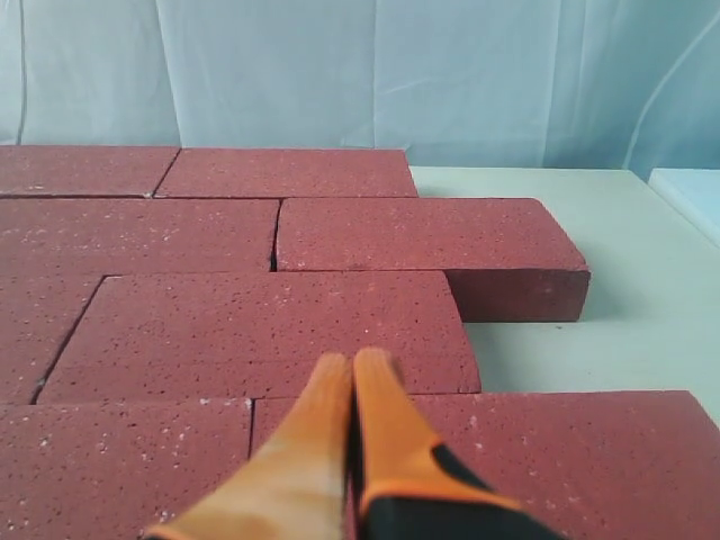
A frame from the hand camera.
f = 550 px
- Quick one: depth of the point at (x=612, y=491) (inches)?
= 9.9
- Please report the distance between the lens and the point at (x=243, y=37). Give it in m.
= 0.645
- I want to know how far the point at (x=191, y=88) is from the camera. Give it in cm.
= 67.7
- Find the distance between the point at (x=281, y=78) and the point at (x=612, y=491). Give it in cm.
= 56.0
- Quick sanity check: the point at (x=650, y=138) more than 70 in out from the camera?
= no
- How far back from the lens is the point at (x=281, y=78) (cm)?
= 66.9
